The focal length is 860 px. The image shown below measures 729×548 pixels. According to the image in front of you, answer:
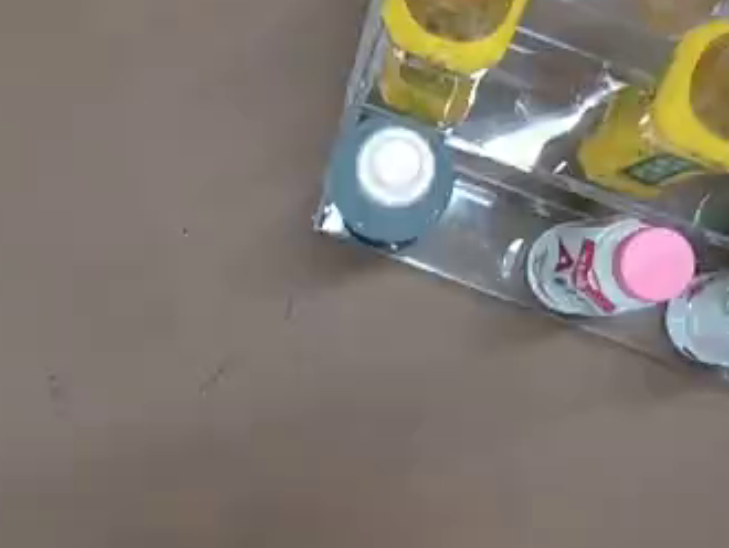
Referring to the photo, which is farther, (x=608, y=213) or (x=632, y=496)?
(x=632, y=496)

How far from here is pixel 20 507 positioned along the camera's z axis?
2.146 feet

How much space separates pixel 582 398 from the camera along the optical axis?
65.9 cm

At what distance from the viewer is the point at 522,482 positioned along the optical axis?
0.658 m

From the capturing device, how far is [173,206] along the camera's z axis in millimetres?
657

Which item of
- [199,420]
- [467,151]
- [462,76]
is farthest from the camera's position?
[199,420]

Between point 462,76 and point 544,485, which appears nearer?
point 462,76

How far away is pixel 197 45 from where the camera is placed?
0.658m

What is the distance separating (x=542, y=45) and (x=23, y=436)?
0.479 meters

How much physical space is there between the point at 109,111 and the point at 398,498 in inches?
14.69

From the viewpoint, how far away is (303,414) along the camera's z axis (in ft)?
2.154

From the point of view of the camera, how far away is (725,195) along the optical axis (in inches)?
22.97

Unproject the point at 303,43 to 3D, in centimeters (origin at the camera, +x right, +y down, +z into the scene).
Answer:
(-4.7, -17.5, 65.8)

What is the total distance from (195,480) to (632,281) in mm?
372

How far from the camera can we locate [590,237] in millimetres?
513

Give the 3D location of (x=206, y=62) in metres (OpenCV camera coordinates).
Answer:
(-0.121, -0.161, 0.658)

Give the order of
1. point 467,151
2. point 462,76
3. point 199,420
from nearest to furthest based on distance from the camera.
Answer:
point 462,76 → point 467,151 → point 199,420

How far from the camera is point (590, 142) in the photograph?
533mm

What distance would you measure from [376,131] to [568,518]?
37.3 centimetres

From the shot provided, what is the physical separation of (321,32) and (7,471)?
421 millimetres

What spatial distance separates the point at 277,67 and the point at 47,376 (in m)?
0.299

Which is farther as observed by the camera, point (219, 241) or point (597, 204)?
point (219, 241)

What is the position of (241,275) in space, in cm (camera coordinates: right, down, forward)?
(-9.5, 0.1, 65.7)
